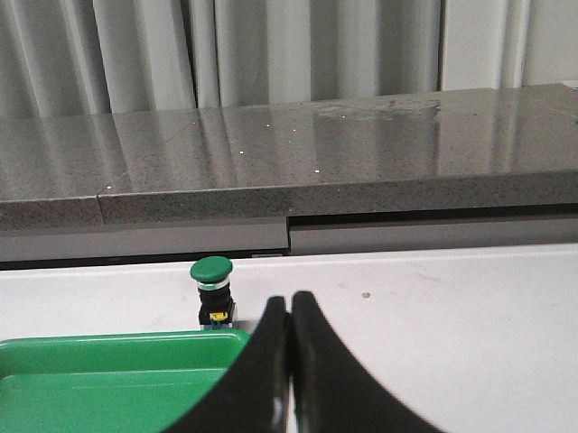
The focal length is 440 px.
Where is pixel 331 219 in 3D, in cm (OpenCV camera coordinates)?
(5.8, 1.7, 56.6)

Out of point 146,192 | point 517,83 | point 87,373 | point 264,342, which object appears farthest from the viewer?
point 517,83

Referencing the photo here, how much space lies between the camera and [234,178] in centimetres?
57.1

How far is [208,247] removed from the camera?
0.575 m

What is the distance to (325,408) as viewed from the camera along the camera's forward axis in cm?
6.6

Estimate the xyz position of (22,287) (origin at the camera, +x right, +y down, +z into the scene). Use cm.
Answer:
(-31.9, 9.8, 54.3)

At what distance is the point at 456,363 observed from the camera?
1.236 ft

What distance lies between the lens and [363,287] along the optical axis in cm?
49.1

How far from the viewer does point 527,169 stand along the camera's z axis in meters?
0.517

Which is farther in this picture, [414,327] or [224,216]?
[224,216]

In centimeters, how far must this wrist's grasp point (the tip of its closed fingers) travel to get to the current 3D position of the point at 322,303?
36.1

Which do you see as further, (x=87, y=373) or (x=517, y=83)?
(x=517, y=83)

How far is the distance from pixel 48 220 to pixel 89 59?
701mm

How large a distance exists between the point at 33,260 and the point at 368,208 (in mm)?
444

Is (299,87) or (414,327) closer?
(414,327)

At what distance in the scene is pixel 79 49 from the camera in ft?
3.593

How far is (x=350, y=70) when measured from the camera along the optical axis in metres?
1.128

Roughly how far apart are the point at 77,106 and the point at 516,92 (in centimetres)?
107.8

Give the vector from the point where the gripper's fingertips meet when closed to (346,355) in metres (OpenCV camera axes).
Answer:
(0.008, -0.004, -0.034)

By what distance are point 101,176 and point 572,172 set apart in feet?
1.917

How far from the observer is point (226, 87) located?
3.635 feet

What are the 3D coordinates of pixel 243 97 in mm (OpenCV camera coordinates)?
(-109, -277, 1138)

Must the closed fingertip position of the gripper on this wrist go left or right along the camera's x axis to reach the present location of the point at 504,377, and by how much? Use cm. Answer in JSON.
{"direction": "right", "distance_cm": 17.2}

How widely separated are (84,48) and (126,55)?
99 mm

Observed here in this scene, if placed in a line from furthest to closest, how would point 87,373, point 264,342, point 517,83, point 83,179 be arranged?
point 517,83, point 83,179, point 87,373, point 264,342

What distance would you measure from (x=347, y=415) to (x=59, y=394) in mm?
392

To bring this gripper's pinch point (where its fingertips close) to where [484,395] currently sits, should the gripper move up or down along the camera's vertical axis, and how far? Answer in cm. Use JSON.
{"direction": "down", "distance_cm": 11.3}
